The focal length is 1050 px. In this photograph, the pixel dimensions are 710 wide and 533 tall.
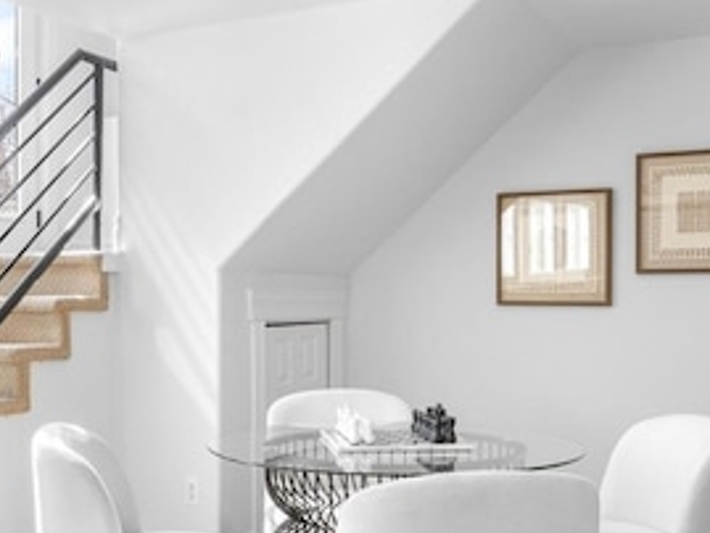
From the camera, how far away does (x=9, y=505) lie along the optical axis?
3.86 meters

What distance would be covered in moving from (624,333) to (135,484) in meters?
2.21

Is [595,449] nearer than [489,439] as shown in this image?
No

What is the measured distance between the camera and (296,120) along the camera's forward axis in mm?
4101

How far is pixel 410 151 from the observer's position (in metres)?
4.46

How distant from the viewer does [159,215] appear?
441cm

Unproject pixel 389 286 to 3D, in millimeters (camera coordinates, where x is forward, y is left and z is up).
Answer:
(5134, -165, -99)

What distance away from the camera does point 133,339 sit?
4.44 metres

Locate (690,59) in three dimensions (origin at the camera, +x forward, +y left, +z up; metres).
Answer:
(4.53, -1.41, 0.87)

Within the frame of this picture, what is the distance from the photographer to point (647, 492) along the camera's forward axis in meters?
3.18

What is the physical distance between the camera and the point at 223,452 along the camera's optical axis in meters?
2.87

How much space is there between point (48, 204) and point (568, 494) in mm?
4645

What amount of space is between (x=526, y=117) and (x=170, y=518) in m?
2.37

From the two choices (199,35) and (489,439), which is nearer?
(489,439)

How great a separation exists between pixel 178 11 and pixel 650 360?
2454 millimetres

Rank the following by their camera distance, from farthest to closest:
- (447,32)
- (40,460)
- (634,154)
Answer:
(634,154) → (447,32) → (40,460)

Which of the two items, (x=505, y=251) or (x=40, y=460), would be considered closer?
(x=40, y=460)

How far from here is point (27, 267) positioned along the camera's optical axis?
480 cm

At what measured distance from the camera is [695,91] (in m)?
4.53

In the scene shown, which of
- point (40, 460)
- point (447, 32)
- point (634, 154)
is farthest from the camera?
point (634, 154)

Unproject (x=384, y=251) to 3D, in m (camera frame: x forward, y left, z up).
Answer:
(5.15, -0.14, 0.07)

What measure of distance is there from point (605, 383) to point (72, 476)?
2.79 m

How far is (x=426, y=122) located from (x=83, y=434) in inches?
82.4
